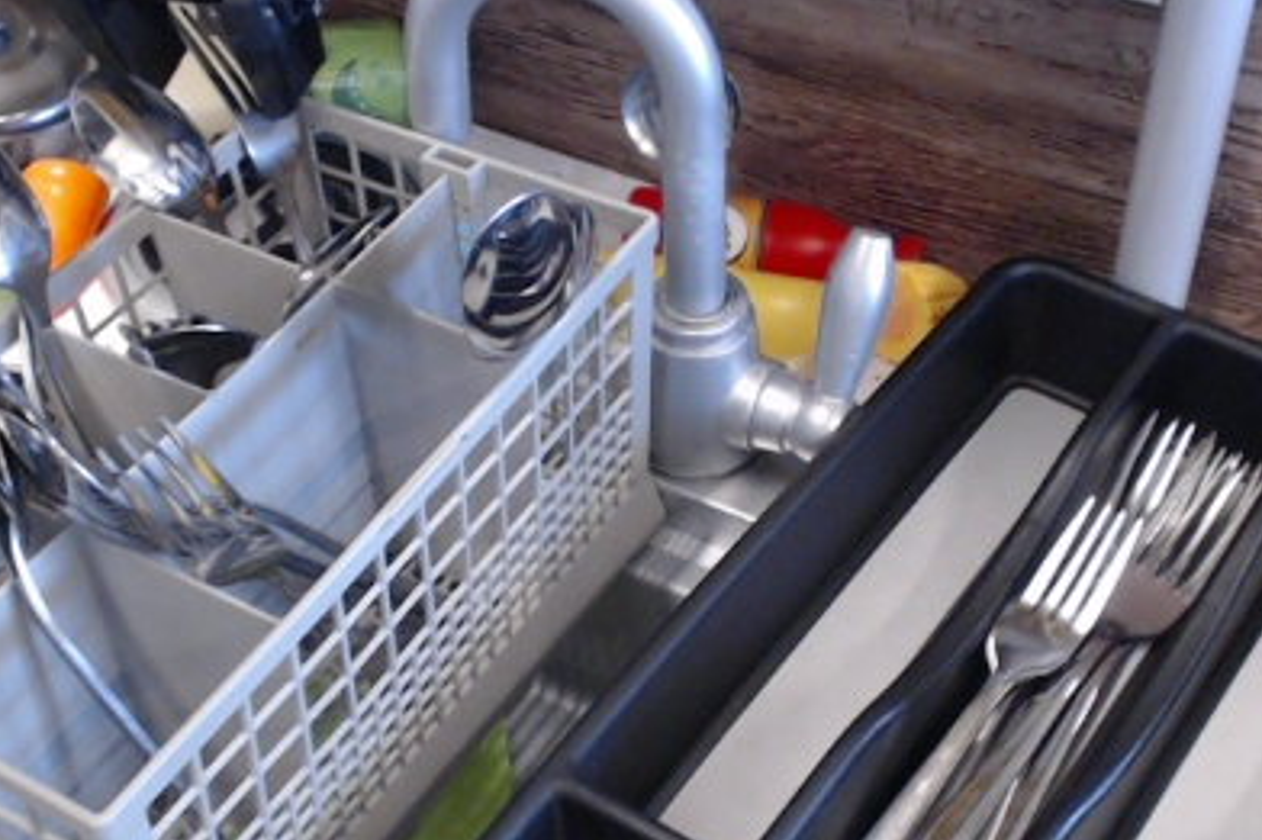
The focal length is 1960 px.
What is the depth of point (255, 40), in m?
0.56
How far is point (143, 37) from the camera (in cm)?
60.7
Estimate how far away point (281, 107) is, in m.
0.59
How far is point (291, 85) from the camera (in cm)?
58.2
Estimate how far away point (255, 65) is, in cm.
57.5
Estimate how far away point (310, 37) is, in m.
0.59
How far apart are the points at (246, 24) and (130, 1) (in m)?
0.06
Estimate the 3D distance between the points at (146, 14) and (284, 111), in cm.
5.9
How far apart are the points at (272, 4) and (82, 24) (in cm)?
6.7
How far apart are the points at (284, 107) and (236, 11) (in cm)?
4.0
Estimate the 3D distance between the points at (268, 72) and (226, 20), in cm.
2.1
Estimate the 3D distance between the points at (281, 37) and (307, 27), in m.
0.02
